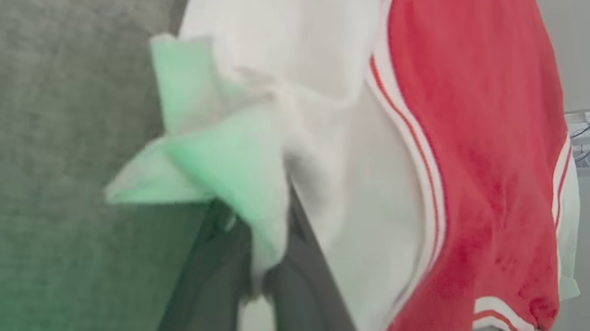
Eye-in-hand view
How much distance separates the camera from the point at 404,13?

Approximately 150 mm.

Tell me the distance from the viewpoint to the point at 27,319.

About 83 mm from the camera.

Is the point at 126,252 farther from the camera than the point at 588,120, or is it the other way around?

The point at 588,120 is the more distant one.

